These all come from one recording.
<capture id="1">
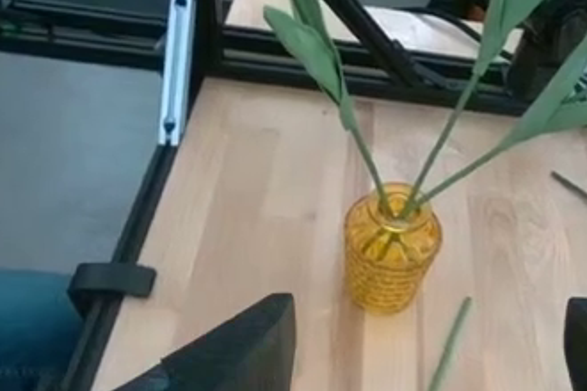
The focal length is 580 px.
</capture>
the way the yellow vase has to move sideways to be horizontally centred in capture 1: left.
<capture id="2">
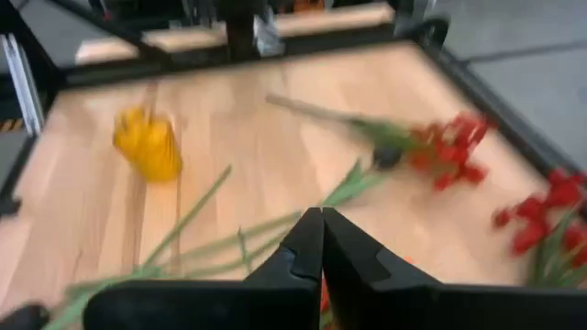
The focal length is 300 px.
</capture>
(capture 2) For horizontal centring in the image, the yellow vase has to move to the right.
